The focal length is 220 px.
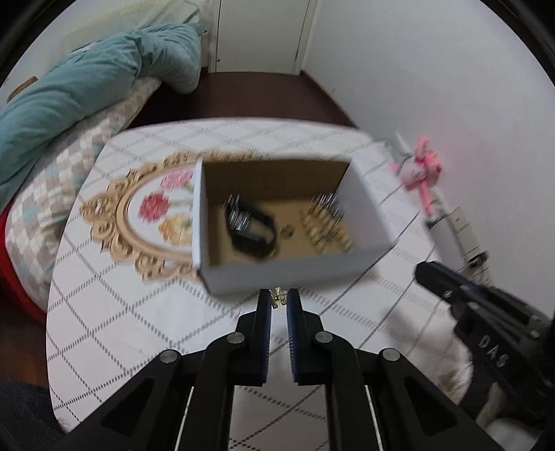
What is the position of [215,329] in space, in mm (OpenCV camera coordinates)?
(-59, 98, 184)

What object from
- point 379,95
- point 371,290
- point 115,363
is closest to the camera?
point 115,363

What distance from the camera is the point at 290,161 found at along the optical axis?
0.23 m

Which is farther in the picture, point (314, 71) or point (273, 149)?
point (314, 71)

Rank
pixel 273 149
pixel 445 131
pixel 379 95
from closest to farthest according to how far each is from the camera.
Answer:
pixel 273 149, pixel 445 131, pixel 379 95

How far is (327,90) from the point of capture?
1.52m

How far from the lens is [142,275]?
19.8cm

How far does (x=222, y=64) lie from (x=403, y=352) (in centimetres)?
239.1

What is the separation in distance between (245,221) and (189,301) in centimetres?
11.0

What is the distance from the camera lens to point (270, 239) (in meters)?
0.25

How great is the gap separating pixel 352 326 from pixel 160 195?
0.936 ft

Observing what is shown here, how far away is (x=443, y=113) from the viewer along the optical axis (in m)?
0.58

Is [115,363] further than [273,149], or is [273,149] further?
[273,149]

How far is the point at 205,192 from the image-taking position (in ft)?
0.74

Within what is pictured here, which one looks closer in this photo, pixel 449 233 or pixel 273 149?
pixel 273 149

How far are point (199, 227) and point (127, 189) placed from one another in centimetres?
18.9

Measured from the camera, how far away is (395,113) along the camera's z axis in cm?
85.9

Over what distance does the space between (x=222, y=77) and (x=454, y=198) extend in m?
2.02

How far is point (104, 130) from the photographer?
1.096 feet

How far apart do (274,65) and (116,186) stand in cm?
220.6

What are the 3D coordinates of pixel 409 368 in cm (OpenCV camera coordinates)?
(4.2, 4.4, 4.8)

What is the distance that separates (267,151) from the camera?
34.0cm

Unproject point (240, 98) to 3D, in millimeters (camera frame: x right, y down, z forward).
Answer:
(-267, -934, 1392)
